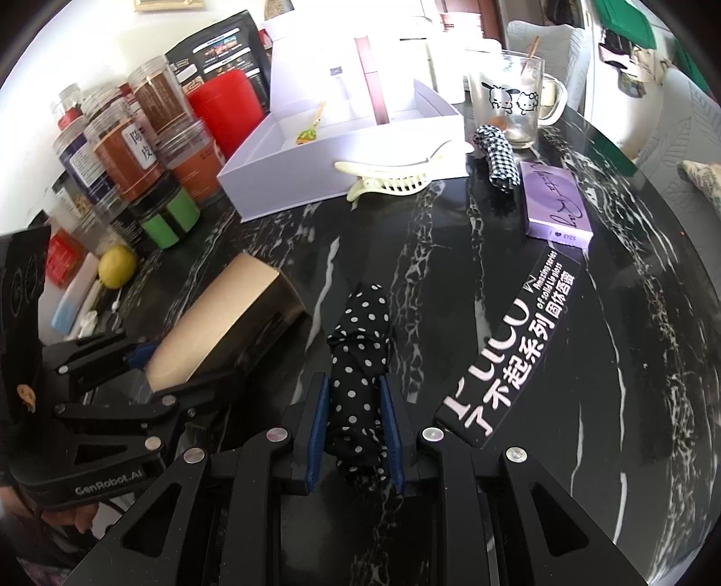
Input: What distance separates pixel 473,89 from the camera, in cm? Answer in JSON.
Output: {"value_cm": 19.9}
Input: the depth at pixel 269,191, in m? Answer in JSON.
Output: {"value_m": 0.231}
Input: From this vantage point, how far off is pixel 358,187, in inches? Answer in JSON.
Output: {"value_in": 8.5}
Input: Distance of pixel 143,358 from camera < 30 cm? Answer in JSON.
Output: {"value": true}
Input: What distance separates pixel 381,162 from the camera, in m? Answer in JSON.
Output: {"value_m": 0.208}
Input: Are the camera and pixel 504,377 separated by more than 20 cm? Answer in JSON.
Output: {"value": false}
